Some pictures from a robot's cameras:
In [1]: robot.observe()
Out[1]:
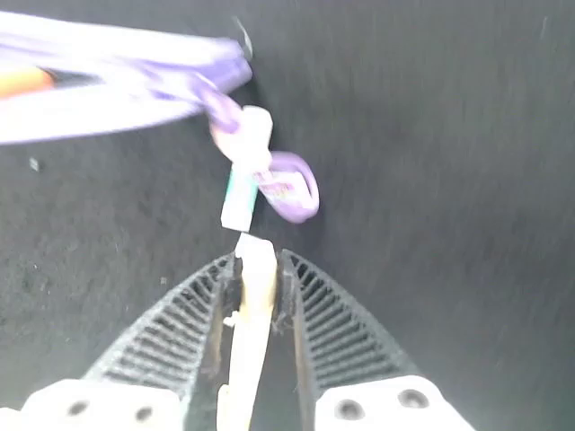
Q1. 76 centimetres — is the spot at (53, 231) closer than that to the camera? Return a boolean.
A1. True

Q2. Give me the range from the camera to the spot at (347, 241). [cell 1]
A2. Roughly 28.9 centimetres.

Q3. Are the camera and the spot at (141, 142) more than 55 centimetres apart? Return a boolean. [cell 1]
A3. False

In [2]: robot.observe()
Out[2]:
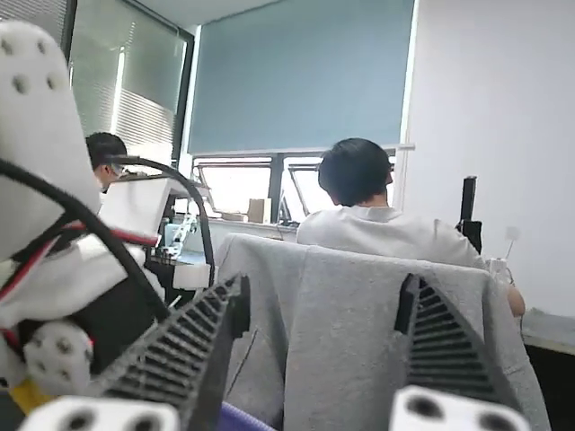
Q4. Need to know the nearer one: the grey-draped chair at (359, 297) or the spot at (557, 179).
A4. The grey-draped chair at (359, 297).

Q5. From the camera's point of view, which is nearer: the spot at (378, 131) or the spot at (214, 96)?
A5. The spot at (378, 131).

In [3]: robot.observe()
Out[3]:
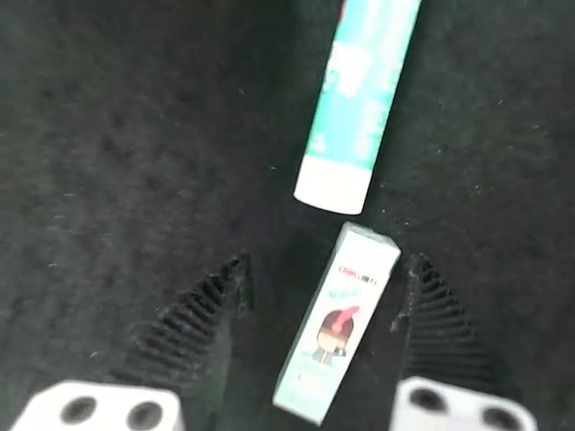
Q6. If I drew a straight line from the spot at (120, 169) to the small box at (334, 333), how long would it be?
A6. Roughly 9.1 centimetres.

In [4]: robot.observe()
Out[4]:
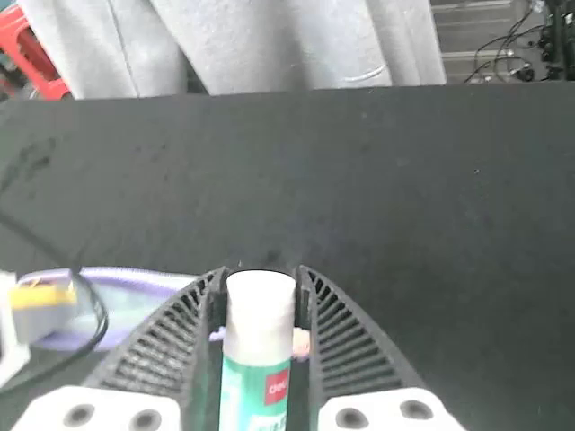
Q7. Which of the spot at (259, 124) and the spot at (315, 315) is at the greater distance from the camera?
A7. The spot at (259, 124).

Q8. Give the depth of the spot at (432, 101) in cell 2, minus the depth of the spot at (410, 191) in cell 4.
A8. 162.5 centimetres.

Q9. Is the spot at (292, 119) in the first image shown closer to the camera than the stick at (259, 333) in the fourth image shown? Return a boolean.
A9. False

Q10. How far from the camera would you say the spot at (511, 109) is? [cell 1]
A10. Roughly 27.8 centimetres.

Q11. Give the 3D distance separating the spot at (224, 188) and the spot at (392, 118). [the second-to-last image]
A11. Roughly 5.9 centimetres.

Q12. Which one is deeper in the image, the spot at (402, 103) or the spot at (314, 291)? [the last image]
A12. The spot at (402, 103).

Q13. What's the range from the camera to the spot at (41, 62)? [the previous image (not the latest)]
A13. Roughly 13.8 centimetres.

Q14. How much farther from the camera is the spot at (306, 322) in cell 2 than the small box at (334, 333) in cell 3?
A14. 41.6 centimetres.

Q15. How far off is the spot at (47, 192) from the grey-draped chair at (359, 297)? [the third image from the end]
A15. Roughly 45.4 centimetres.

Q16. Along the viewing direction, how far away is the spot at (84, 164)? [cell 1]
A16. Roughly 31.3 centimetres.

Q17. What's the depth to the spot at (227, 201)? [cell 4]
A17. Roughly 44.2 centimetres.

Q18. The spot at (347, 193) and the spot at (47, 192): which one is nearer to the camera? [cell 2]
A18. The spot at (47, 192).

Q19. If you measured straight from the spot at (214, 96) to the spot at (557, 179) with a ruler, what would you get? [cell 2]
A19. Roughly 216.7 centimetres.

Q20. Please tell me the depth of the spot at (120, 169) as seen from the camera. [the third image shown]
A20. Roughly 14.2 centimetres.

